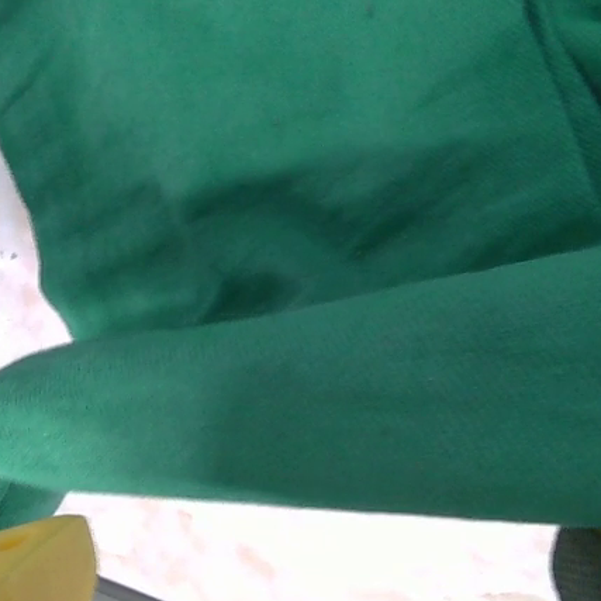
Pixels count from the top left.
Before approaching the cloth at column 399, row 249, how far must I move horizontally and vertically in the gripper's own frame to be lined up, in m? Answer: right: 0.023 m / up: 0.020 m
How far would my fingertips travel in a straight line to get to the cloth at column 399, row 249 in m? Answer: approx. 0.103 m
